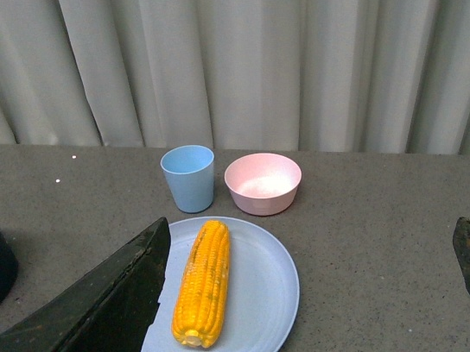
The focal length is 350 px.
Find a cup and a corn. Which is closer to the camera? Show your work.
Cup: at (196, 172), depth ≈ 48.2 cm
Corn: at (199, 317), depth ≈ 32.3 cm
Comparison: 32.3 < 48.2
Answer: corn
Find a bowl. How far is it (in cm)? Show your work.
Location: (262, 181)
Edges: (226, 184), (298, 184)
Apparent span = 298 - 226 = 72 px
True span ≈ 11.3 cm
Depth = focal length × true span / apparent span = 350 × 11.3 / 72 = 54.9 cm
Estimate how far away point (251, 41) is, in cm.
57.6
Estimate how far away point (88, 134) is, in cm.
69.2
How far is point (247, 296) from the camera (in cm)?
39.1
